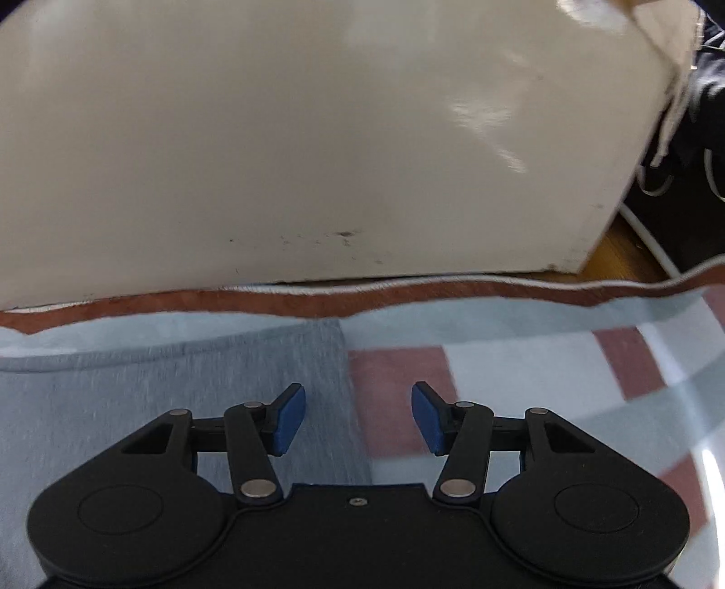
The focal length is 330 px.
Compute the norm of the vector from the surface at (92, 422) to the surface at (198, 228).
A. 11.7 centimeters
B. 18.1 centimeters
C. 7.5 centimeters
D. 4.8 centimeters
A.

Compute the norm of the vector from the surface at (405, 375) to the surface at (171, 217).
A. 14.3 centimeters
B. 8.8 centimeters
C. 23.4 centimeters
A.

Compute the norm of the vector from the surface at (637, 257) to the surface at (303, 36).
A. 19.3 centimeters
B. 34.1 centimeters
B.

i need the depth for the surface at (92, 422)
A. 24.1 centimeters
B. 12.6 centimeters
B.

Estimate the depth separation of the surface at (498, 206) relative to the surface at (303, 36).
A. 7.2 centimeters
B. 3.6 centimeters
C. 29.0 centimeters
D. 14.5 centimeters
A.

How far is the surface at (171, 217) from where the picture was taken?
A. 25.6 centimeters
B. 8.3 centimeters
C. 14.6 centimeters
C.

